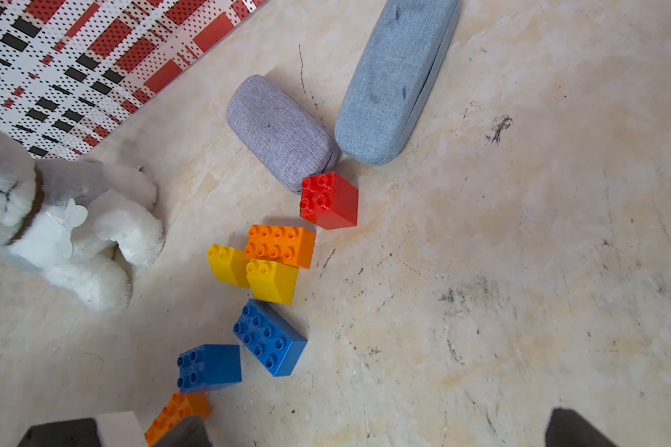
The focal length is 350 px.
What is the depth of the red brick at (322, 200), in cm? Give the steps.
Physical size ≈ 4.9 cm
Edges: (301, 199), (358, 202)
Size in the image = √((358 - 301)² + (202 - 199)²) = 57 px
Depth = focal length × physical size / size in the image = 350 × 4.9 / 57 = 30.1 cm
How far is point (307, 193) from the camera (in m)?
0.292
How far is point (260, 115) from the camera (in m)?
0.344
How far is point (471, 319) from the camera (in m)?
0.245
